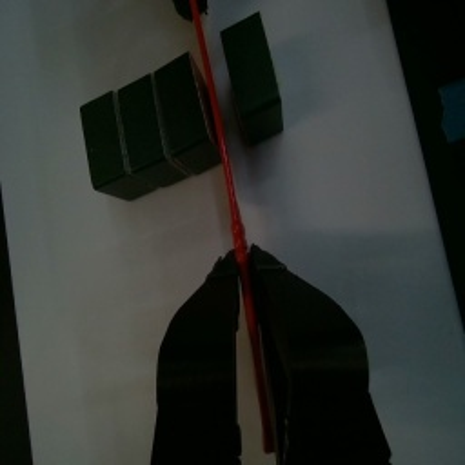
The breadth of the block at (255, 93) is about 2 cm.
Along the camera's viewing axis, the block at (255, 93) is 14 cm out.
